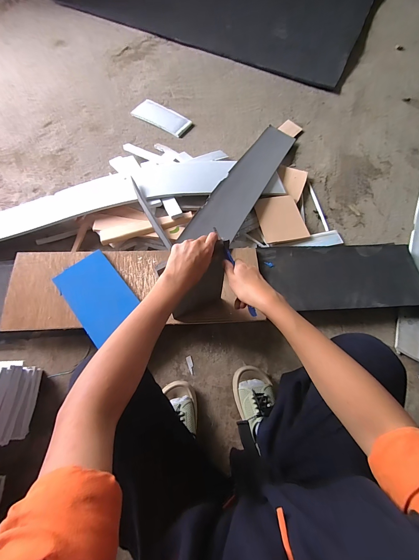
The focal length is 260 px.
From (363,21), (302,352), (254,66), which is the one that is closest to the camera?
(302,352)

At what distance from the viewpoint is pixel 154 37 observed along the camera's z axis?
53.97 inches

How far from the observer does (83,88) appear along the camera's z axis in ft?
3.805

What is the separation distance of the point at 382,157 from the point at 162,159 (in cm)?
92.1

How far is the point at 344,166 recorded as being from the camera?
3.442 feet

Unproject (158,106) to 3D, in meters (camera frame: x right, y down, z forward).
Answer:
(-0.223, -0.758, 1.117)

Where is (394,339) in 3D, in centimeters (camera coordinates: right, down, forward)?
(55.4, 17.8, 76.3)

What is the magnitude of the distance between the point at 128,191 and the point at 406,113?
1.402 meters

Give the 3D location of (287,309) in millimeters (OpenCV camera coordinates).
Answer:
(109, 40, 355)

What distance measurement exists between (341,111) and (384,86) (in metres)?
0.360

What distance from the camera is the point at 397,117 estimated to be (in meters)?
1.237

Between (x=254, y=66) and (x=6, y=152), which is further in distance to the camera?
(x=254, y=66)

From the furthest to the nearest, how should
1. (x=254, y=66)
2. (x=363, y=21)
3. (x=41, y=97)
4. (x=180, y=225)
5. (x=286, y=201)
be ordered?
1. (x=363, y=21)
2. (x=254, y=66)
3. (x=41, y=97)
4. (x=286, y=201)
5. (x=180, y=225)

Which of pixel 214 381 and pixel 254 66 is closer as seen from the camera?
pixel 214 381

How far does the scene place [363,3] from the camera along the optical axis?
5.072 feet

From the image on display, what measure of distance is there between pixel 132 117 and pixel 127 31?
70.2 cm

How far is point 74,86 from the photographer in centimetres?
115.7

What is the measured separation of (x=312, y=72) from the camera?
4.128 feet

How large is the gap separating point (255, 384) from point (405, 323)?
1.708 ft

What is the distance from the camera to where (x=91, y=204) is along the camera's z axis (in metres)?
0.798

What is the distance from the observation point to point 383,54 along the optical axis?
4.731ft

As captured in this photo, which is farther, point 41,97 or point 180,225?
point 41,97

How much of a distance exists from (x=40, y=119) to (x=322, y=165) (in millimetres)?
1169
